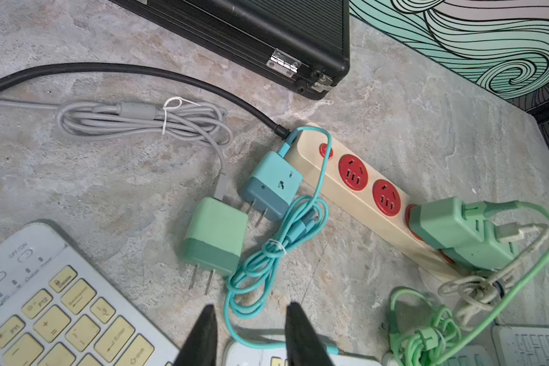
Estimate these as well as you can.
For alignment with the yellow keyboard at x=65, y=338, how should the TCP move sideways and vertically in the tool frame? Roughly is fine. -> Left: 11 centimetres, down: 8 centimetres.
State the lateral offset of the power strip with respect to the gripper tips. Roughly is fine. -> Right: 11 centimetres.
Along the direction of approach, how far does the power strip lie ahead of the tips? Roughly is fine. -> 17 centimetres.
How far forward, along the gripper's axis, is the yellow keyboard at x=65, y=338 from the tips of the jaws? Roughly is fine. -> 4 centimetres.
